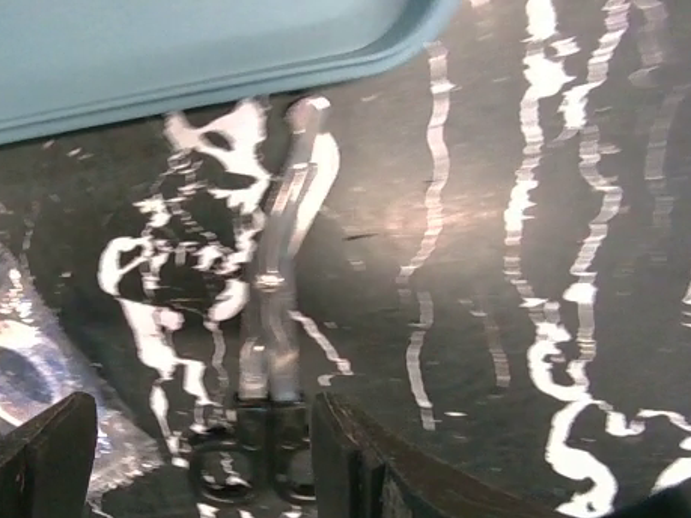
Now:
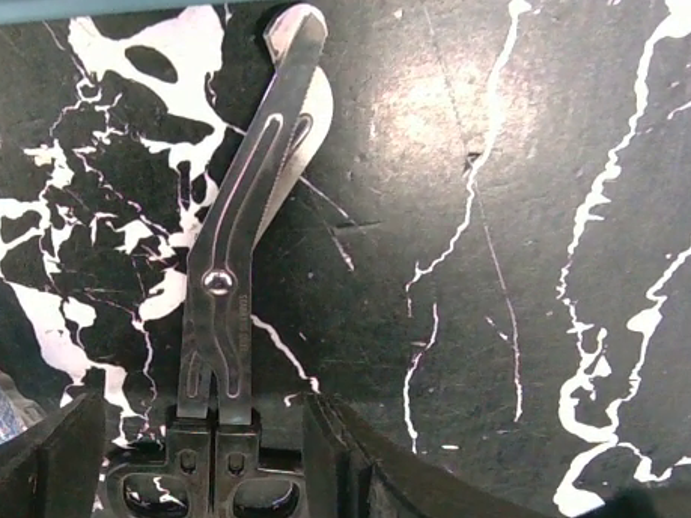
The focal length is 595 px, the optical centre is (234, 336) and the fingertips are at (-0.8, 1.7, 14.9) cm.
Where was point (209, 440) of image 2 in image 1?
[265, 418]
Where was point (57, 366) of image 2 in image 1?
[151, 364]
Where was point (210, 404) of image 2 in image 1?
[264, 385]
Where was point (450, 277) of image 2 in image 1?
[431, 271]
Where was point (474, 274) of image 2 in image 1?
[447, 267]
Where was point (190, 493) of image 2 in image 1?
[253, 469]
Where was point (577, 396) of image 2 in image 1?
[548, 360]
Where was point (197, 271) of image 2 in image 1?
[253, 276]
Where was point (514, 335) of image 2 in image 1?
[484, 312]
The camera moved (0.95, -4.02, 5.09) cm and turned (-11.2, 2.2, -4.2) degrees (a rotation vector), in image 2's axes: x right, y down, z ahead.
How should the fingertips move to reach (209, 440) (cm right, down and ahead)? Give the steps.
In image 1: (265, 418)
Lens distortion: small
Without the rotation = (265, 418) rotated by (11.2, -2.2, 4.2) degrees = (240, 302)
Disparity in y = 302 - 440 = -138 px
Pixels from centre = 302 - 336 = -34 px
Depth = (focal length · move down - pixels from centre · move ahead) / disparity = (595 · (-4.02) - (-34) · 5.09) / (-138) = (-2391.9 - (-173.06)) / (-138) = -2218.84 / (-138) = 16.1 cm
Right of the camera = (x - centre x) · depth / focal length = (209 - 234) · 16.1 / 595 = -0.7 cm
Down from the camera = (y - centre y) · depth / focal length = (440 - 336) · 16.1 / 595 = 2.8 cm
From the fingertips = (right, down, depth) - fingertips = (-0.7, 2.8, 16.1) - (-0.8, 1.7, 14.9) = (0.1, 1.1, 1.2) cm
Between the fingers? maybe
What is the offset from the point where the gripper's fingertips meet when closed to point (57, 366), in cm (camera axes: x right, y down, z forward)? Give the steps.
In image 1: (151, 364)
Lens distortion: small
Without the rotation = (151, 364) rotated by (11.2, -2.2, 4.2) degrees = (129, 240)
Disparity in y = 240 - 366 = -126 px
Pixels from centre = 240 - 336 = -96 px
Depth = (focal length · move down - pixels from centre · move ahead) / disparity = (595 · (-4.02) - (-96) · 5.09) / (-126) = (-2391.9 - (-488.64)) / (-126) = -1903.26 / (-126) = 15.1 cm
Right of the camera = (x - centre x) · depth / focal length = (57 - 234) · 15.1 / 595 = -4.5 cm
Down from the camera = (y - centre y) · depth / focal length = (366 - 336) · 15.1 / 595 = 0.8 cm
From the fingertips = (right, down, depth) - fingertips = (-4.5, 0.8, 15.1) - (-0.8, 1.7, 14.9) = (-3.7, -0.9, 0.2) cm
Between the fingers? maybe
